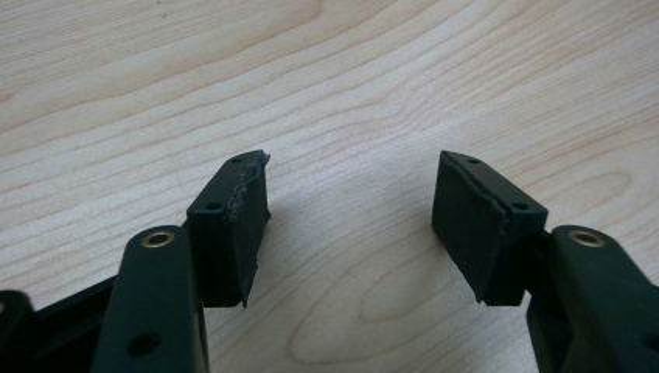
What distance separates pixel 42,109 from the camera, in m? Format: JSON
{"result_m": 0.124}
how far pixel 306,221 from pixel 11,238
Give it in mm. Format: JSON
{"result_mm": 90}
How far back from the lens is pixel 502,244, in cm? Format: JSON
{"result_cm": 5.4}
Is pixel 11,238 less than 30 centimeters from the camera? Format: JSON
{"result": true}
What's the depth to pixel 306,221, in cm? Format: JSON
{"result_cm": 10.7}
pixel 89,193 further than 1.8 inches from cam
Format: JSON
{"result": true}
